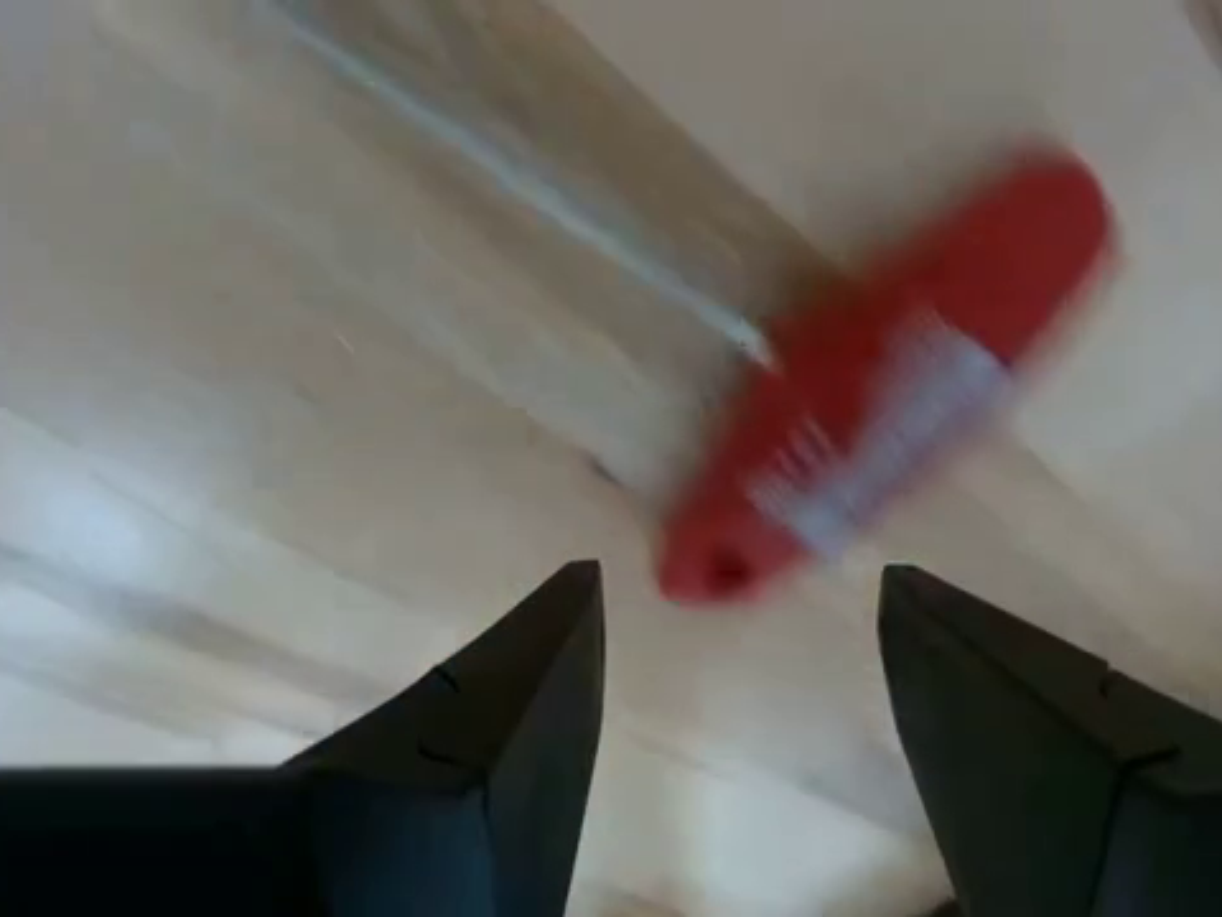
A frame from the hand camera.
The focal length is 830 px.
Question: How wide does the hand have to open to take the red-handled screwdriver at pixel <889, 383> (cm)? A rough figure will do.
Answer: approx. 3 centimeters

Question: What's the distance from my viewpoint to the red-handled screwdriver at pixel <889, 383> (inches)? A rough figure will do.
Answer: approx. 4 inches

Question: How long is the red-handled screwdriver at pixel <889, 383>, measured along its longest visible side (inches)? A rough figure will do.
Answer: approx. 3 inches

